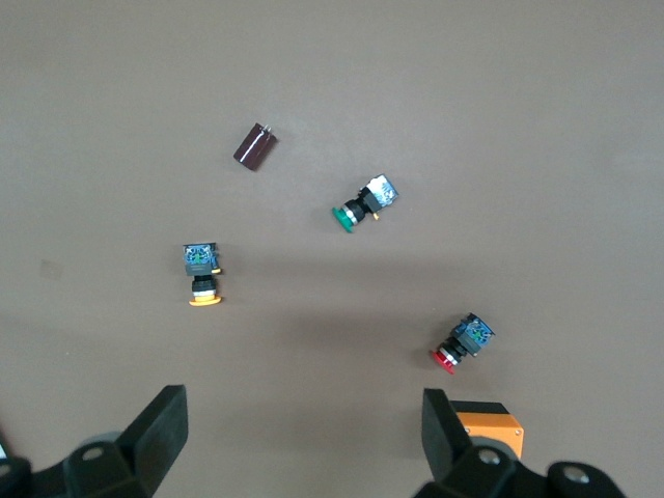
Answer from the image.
> Where in the image do you see the dark brown cylinder, and how far from the camera (in centimeters)?
(254,145), 48cm
> How far away from the viewer does the spot at (626,387) sit? Round it. Tell me briefly.
About 55cm.
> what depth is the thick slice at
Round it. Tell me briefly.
This photo doesn't show any thick slice.
